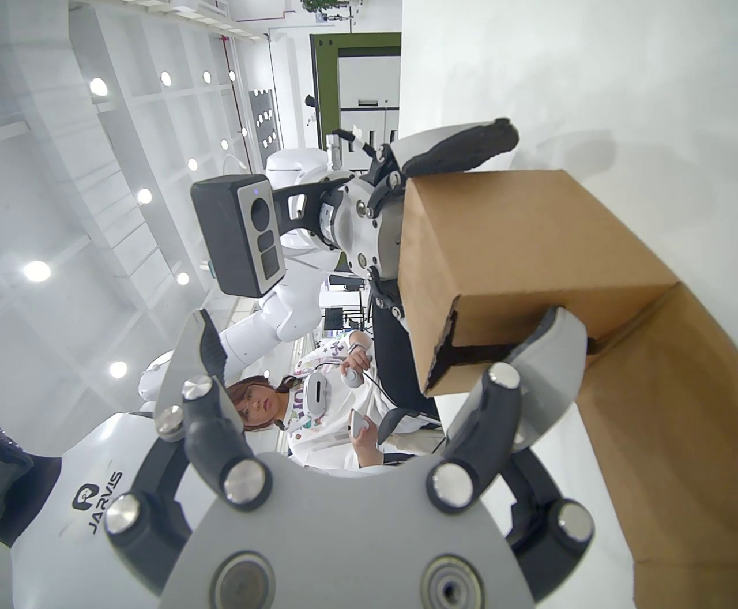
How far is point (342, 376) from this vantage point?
3.105 feet

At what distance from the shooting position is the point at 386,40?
0.669 metres

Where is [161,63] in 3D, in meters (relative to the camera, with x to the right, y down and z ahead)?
(-3.676, -4.125, 4.635)

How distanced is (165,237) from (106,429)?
19.498 feet

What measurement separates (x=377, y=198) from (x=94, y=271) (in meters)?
5.577

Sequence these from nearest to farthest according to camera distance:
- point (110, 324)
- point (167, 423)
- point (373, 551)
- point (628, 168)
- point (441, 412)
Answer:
1. point (373, 551)
2. point (167, 423)
3. point (628, 168)
4. point (441, 412)
5. point (110, 324)

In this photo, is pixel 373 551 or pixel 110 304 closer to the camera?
pixel 373 551

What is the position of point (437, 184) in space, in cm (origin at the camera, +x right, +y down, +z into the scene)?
(3.5, -4.8, 12.6)

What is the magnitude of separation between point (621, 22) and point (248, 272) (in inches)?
7.83

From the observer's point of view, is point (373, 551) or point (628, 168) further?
point (628, 168)

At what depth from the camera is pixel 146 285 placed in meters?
4.614

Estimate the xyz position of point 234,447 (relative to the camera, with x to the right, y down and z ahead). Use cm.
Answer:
(-3.1, 3.8, 6.4)

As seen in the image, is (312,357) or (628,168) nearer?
(628,168)

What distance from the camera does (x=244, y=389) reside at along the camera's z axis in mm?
977

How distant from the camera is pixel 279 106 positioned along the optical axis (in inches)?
252.25

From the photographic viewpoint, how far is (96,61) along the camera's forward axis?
373.4 cm

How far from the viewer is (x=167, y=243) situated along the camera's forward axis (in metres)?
5.196

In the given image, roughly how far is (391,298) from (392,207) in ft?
0.207

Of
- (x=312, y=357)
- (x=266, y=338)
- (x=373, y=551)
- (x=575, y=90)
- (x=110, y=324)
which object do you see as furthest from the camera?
(x=110, y=324)

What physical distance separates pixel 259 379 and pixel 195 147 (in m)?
6.451

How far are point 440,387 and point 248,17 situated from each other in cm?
829.9

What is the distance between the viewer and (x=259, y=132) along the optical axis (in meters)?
6.853

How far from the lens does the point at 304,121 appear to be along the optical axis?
21.343 ft
